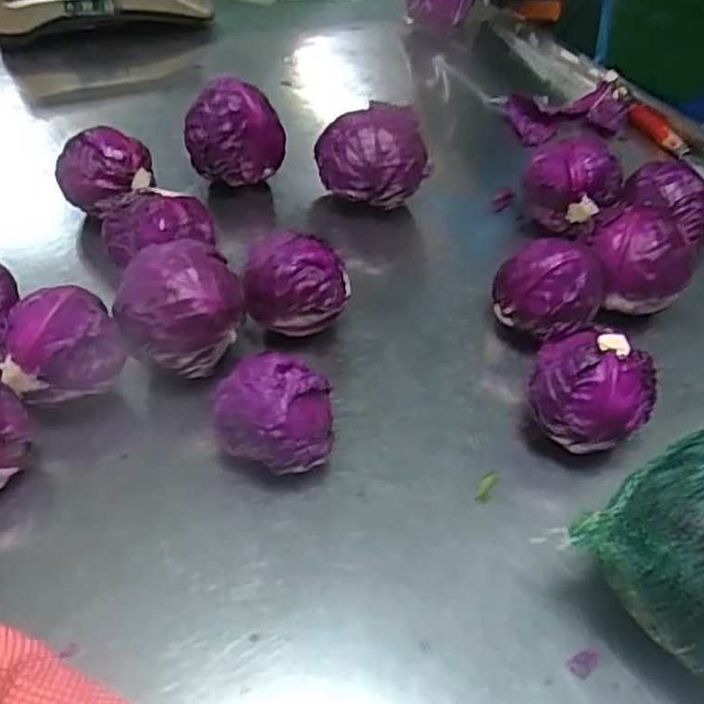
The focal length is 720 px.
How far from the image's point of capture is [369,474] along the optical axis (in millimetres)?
628

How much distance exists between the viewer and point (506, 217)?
90.7 centimetres

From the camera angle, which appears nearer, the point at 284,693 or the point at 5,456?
the point at 284,693

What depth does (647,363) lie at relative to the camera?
0.617 m

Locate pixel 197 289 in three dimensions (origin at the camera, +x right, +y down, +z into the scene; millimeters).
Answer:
(-133, -54, 625)

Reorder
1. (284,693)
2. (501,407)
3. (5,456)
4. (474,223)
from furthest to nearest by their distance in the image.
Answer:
(474,223), (501,407), (5,456), (284,693)

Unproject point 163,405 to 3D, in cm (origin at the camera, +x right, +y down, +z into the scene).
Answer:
(-17.7, 5.0, 68.3)

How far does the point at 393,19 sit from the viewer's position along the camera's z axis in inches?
50.77

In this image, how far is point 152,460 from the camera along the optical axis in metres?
0.636

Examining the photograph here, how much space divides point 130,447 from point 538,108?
0.744 metres

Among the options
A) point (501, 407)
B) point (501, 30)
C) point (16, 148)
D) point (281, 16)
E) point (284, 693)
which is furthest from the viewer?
point (281, 16)

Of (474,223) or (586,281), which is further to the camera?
(474,223)

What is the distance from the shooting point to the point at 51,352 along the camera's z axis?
60.5 centimetres

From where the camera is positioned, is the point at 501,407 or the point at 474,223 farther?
the point at 474,223

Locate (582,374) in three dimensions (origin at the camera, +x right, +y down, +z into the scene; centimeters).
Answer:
(19.2, 1.9, 60.1)

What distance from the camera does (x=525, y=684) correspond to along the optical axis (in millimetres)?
516

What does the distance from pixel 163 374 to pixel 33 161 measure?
0.578 metres

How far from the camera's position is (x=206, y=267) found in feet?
2.116

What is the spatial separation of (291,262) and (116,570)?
305 mm

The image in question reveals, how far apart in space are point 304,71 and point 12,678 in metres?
0.966

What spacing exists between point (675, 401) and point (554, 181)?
28.0cm

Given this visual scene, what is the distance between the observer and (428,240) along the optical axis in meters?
0.908

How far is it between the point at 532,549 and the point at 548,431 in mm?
104
